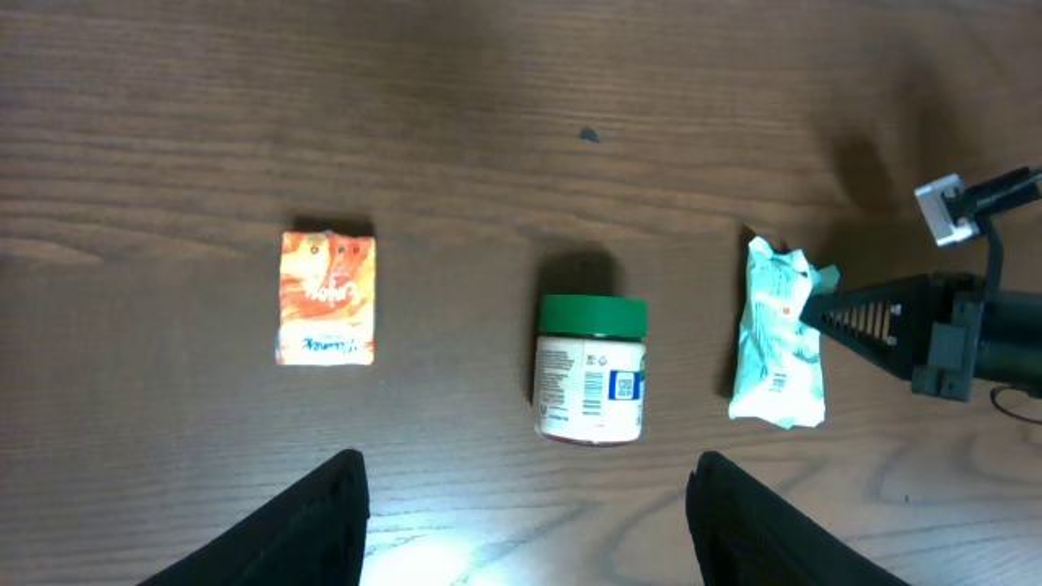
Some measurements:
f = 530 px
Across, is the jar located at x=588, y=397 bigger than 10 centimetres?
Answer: no
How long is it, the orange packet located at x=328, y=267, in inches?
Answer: 2.9 inches
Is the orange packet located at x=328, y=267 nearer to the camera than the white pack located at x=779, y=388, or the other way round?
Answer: the orange packet
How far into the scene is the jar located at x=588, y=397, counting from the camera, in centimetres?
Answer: 29.5 centimetres
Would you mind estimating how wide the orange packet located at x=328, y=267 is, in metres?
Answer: 0.050 metres
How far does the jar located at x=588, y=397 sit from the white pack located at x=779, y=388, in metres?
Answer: 0.169 metres
